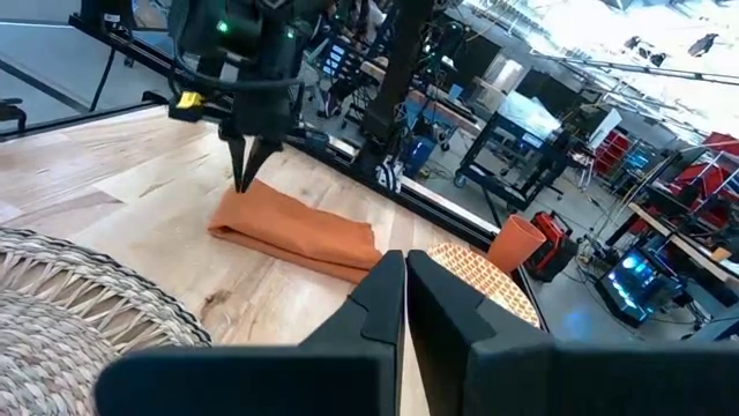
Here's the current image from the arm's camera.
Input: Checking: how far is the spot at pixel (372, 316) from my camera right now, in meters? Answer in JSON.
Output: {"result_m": 0.066}
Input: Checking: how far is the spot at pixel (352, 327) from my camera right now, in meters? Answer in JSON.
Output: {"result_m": 0.063}
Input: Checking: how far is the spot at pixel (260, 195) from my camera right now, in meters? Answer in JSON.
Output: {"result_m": 0.516}
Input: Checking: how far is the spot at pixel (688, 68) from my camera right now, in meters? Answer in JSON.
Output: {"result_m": 3.932}
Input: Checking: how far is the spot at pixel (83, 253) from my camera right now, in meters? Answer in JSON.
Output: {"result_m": 0.319}
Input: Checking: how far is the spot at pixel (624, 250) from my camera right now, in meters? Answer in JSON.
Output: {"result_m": 3.542}
